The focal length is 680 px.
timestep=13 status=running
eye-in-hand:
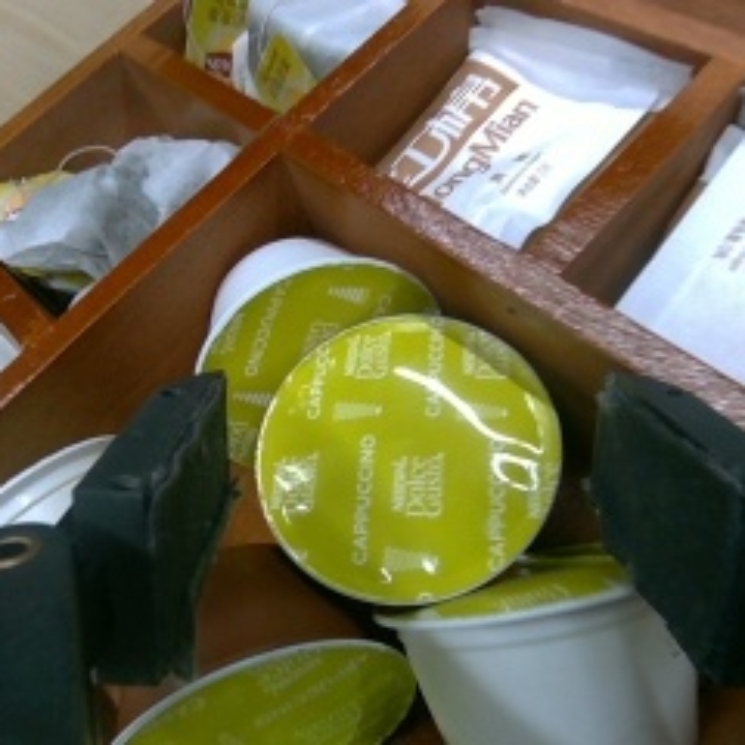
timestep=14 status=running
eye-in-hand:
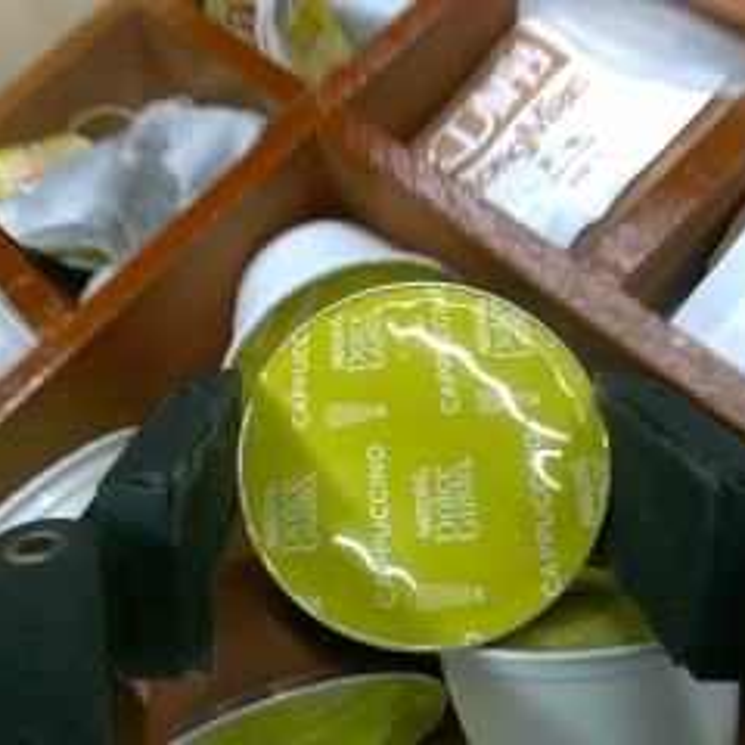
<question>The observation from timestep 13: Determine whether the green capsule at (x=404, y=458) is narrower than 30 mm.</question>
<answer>no</answer>
